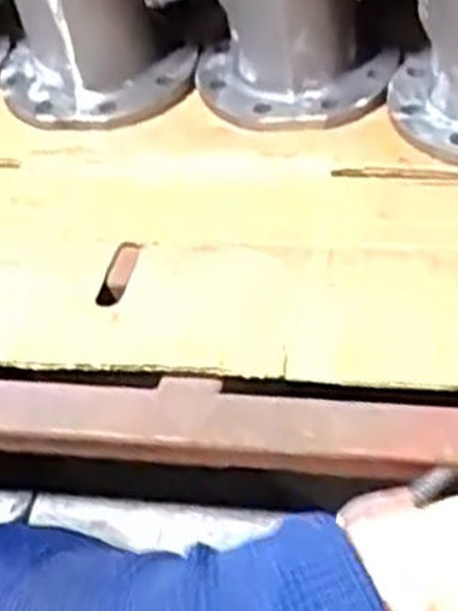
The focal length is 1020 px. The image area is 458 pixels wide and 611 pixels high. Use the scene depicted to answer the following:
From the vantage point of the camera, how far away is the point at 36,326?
0.92 m

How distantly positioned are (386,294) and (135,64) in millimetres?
426

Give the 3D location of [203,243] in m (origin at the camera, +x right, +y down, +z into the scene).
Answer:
(-0.023, -0.057, 0.937)

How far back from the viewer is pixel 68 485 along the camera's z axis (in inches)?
35.79

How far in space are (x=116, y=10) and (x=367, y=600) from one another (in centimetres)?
93.1

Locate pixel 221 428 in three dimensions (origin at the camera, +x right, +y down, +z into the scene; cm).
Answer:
(-0.5, 9.5, 78.4)

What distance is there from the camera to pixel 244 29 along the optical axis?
3.567ft

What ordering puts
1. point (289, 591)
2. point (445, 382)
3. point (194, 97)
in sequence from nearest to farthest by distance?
point (289, 591) → point (445, 382) → point (194, 97)

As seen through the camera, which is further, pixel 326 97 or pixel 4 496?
pixel 326 97

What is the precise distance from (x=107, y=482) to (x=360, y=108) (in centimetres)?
45.1

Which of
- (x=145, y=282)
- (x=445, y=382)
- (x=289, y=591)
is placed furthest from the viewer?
(x=145, y=282)

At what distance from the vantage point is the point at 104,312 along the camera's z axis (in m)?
0.89

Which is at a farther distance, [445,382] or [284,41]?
[284,41]

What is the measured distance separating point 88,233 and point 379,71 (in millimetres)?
374

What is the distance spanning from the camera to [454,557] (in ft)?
0.76

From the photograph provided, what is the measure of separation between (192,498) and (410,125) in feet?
1.43

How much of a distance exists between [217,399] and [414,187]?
0.33 metres

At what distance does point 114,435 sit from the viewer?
0.80 meters

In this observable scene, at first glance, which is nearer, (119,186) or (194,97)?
(119,186)

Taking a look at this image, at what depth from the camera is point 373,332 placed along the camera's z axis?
0.83 m

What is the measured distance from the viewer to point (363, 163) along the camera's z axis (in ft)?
3.32

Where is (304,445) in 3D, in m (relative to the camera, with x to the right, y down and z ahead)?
(0.057, 0.106, 0.765)

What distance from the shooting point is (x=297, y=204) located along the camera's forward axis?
984mm
